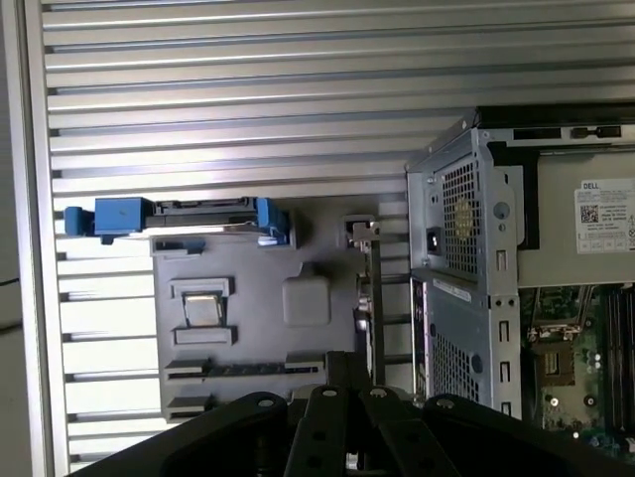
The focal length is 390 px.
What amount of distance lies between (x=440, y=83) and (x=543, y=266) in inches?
8.99

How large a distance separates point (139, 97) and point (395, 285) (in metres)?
0.308

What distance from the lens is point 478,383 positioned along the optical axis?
0.744 ft

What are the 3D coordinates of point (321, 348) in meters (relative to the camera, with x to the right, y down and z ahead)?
(0.003, 0.100, 0.375)

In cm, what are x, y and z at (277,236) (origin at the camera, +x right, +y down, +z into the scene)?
(-3.3, -0.6, 31.4)

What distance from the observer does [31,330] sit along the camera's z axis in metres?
0.378

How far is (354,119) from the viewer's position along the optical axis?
0.379 m

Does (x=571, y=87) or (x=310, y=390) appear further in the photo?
(x=571, y=87)

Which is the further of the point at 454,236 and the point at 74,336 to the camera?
the point at 74,336

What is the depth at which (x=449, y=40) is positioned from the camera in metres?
0.378

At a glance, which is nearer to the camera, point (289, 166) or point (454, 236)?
point (454, 236)

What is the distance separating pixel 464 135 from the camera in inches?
9.11

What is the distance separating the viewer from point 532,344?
1.201 feet

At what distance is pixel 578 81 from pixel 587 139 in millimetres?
221

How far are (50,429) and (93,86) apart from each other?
0.339 m

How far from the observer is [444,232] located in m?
0.318

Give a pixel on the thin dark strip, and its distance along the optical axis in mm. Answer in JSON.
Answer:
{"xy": [249, 371], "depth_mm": 362}

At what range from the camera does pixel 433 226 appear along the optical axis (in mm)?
344
